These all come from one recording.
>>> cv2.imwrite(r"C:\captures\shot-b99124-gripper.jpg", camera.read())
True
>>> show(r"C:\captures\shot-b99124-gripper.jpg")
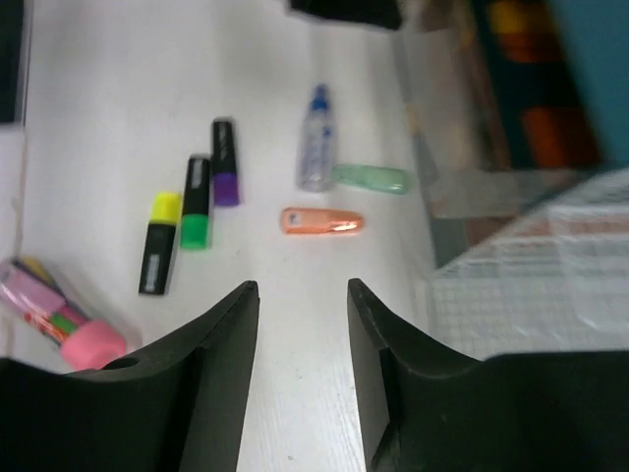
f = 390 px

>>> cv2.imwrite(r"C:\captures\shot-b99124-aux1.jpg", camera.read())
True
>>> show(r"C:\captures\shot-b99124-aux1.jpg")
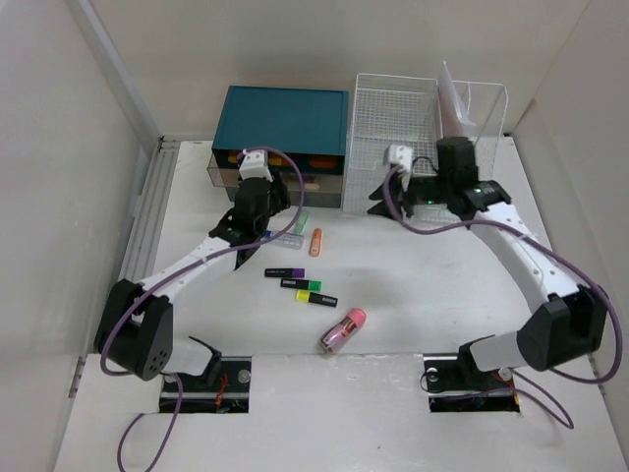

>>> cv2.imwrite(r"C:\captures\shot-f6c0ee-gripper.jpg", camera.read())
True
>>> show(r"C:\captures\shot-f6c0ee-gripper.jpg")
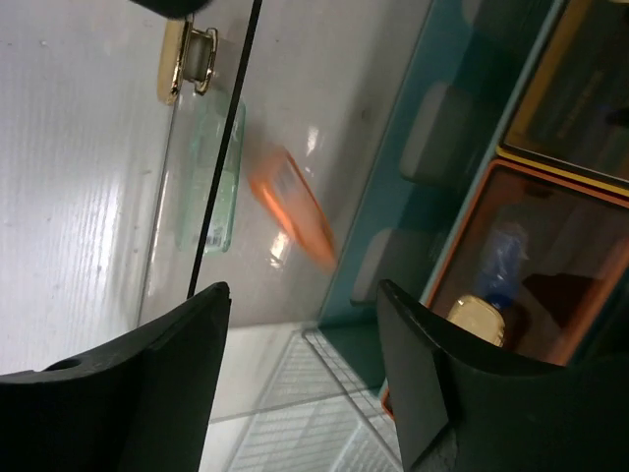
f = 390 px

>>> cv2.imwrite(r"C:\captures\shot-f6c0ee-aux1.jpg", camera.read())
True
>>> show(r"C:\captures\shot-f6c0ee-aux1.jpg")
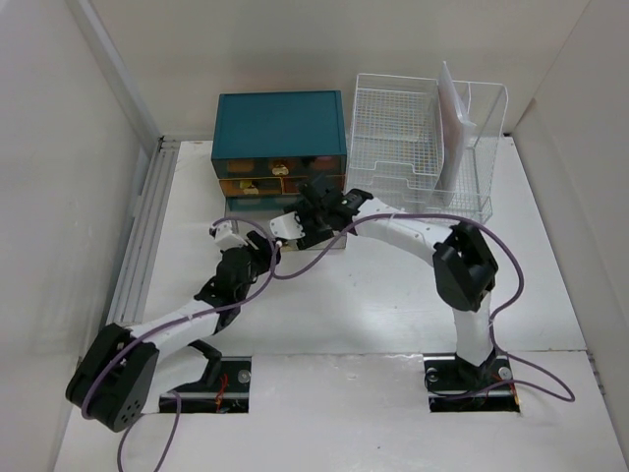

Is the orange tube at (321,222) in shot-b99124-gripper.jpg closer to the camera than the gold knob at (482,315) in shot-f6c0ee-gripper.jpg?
No
